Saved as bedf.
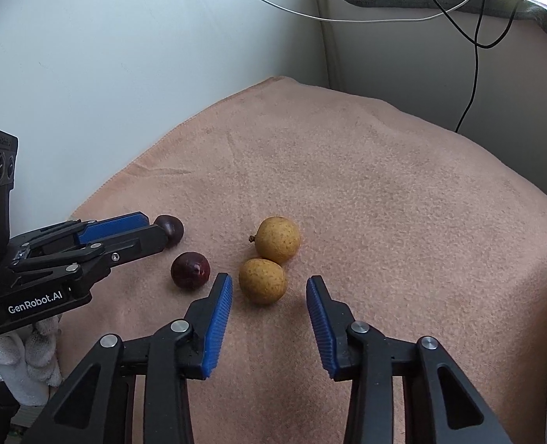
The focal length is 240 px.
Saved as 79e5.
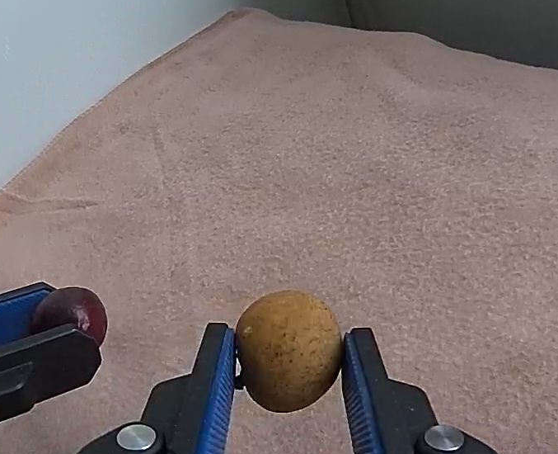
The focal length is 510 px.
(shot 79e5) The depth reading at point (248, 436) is 17 centimetres.
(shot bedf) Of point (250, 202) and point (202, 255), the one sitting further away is point (250, 202).
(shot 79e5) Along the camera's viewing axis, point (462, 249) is 19 centimetres out.
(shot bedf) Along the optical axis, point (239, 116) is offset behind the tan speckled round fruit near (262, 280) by 14 centimetres.
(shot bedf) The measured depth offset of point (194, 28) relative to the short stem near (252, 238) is 6 centimetres.
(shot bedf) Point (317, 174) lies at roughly 18 centimetres from the camera.
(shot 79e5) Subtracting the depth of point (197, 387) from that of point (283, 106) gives 20 centimetres.
